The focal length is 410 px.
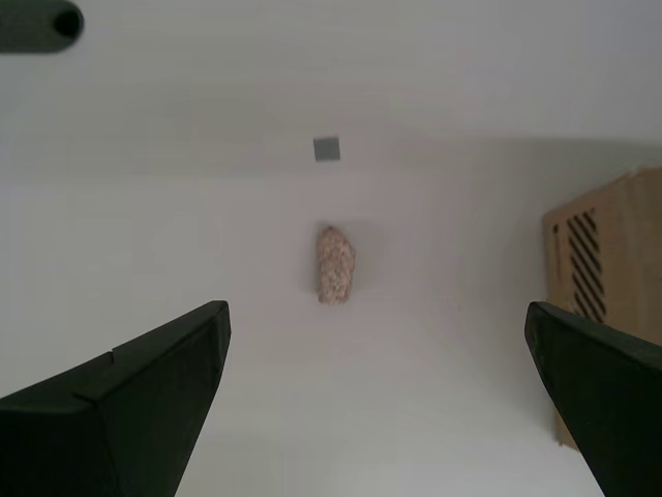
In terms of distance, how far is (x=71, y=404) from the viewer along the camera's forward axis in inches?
2.22

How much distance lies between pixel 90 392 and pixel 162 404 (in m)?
0.02

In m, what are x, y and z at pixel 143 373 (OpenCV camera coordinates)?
(-0.033, 0.020, 0.068)

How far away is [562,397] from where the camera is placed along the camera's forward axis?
0.301 ft

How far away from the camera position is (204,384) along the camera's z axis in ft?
0.30

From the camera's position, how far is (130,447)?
6.6 cm

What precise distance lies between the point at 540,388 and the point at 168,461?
0.30 metres

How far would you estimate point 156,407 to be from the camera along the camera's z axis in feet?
0.24

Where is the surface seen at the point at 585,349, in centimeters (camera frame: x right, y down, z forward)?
(5.1, 2.0, 8.3)

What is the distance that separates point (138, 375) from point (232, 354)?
253 millimetres

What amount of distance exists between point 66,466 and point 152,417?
1.9cm

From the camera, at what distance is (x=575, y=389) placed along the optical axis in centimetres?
8.7

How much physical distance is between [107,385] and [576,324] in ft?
0.30

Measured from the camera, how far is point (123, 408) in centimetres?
6.4

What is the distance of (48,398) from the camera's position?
5.8 centimetres

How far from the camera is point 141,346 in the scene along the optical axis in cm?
7.7

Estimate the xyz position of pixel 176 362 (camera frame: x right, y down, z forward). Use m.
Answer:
(-0.032, 0.021, 0.079)

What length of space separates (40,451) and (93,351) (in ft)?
1.03
